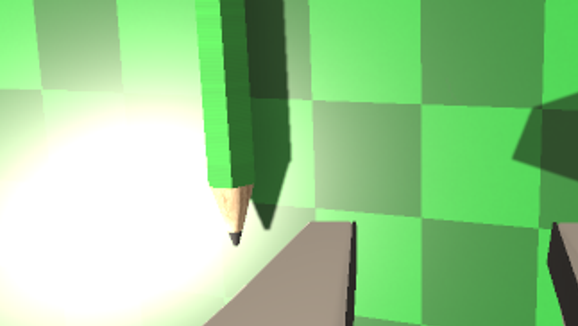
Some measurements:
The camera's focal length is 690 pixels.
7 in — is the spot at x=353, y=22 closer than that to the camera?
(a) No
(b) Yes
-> b
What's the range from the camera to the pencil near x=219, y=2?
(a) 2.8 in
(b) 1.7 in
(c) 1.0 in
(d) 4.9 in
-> d
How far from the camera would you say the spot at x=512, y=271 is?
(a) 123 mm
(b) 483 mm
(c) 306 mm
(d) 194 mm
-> a
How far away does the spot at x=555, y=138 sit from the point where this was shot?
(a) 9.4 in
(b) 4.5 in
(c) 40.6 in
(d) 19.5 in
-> b
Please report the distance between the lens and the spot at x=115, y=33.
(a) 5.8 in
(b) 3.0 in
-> a
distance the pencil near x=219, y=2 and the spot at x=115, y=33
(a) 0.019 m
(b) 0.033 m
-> b
